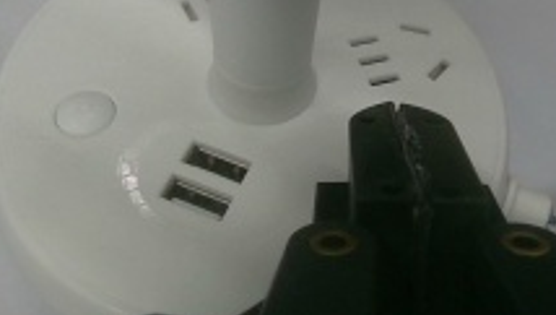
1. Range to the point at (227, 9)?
approximately 0.102 m
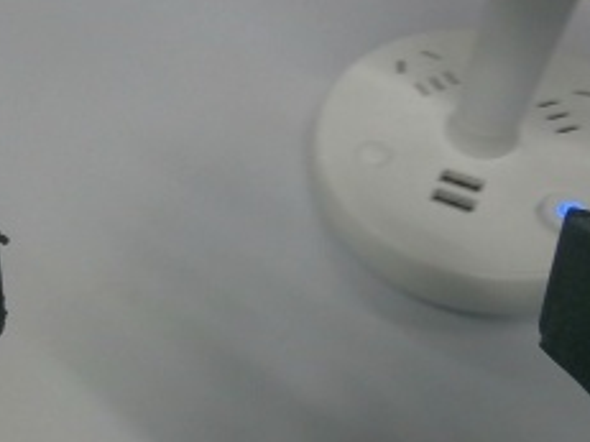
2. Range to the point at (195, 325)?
approximately 0.200 m
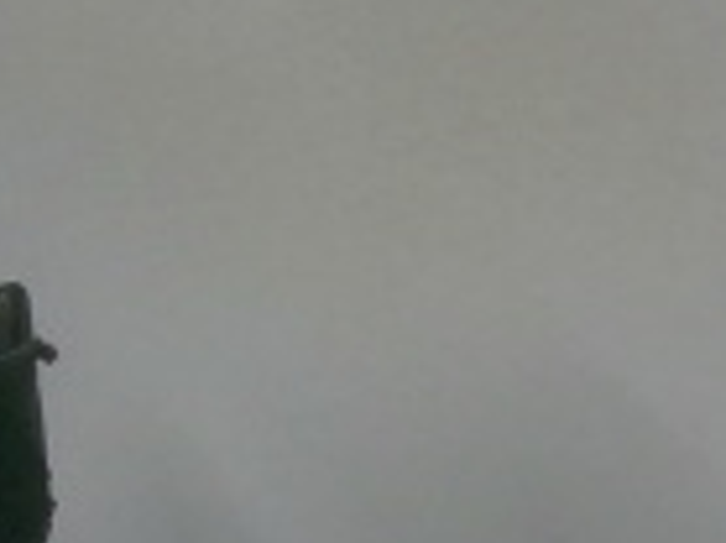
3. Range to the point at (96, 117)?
approximately 0.227 m
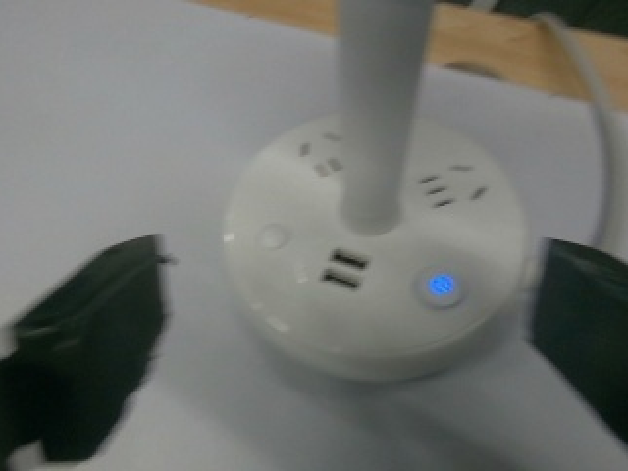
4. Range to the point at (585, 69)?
approximately 0.242 m
